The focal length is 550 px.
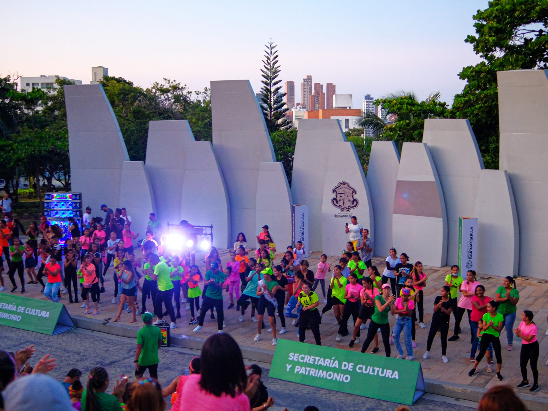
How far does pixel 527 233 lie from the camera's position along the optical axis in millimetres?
15495

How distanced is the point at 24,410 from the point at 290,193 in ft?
55.4

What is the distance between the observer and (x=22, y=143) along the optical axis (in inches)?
1143

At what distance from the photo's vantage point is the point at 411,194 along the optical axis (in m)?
17.2

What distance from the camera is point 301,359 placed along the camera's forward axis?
938cm

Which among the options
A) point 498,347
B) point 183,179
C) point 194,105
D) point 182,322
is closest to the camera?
point 498,347

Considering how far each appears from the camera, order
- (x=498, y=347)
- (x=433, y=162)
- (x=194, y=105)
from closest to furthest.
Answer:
(x=498, y=347)
(x=433, y=162)
(x=194, y=105)

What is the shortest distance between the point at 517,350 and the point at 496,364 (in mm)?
1121

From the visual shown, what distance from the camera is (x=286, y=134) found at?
136 feet

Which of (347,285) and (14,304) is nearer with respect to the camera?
(347,285)

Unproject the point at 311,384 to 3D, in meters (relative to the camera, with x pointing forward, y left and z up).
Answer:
(9.18, -0.63, -3.01)

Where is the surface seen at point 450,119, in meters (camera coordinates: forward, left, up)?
(16.76, -5.38, 2.62)

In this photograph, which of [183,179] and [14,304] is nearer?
[14,304]

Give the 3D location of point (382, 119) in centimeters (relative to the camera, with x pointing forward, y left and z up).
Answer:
(3570, -706, 558)

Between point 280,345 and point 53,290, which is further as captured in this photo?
point 53,290

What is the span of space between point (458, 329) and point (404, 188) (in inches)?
276

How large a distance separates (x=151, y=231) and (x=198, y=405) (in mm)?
12906

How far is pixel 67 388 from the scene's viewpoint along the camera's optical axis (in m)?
5.41

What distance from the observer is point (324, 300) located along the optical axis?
46.8ft

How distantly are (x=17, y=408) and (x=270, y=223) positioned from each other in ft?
55.7

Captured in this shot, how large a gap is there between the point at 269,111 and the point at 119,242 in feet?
112

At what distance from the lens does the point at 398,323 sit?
32.1ft

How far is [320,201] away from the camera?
19.3m
